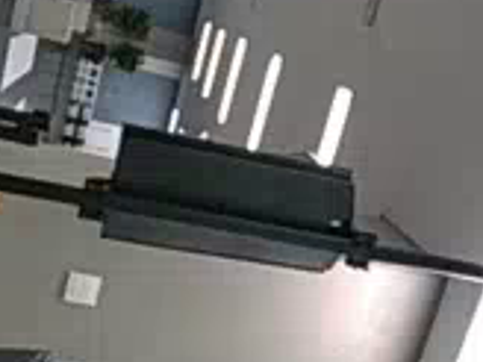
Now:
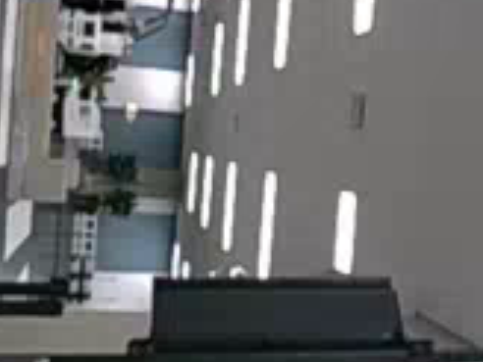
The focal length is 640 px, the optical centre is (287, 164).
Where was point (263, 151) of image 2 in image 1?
[275, 33]
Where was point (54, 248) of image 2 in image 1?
[54, 89]
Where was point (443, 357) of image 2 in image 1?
[384, 254]
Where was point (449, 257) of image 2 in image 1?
[424, 168]
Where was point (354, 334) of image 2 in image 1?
[305, 215]
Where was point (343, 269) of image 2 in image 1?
[323, 161]
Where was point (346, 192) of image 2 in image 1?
[343, 88]
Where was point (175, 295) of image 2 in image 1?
[140, 144]
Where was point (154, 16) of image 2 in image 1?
out of view
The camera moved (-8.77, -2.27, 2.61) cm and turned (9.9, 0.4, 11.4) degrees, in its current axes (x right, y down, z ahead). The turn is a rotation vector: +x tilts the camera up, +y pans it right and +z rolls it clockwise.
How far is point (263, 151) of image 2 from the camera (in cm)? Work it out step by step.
In image 1: (275, 33)
Lens distortion: small
Without the rotation = (275, 33) rotated by (-9.9, -0.4, -11.4) degrees = (257, 150)
Shift in x = 257 − 263 = -6 px, too small to triangulate
Estimated depth ≈ 700.4 cm
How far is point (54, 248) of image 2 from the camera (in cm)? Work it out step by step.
In image 1: (54, 89)
Lens distortion: small
Without the rotation = (54, 89) rotated by (-9.9, -0.4, -11.4) degrees = (49, 247)
Shift in x = 49 − 54 = -5 px, too small to triangulate
Estimated depth ≈ 1052.5 cm
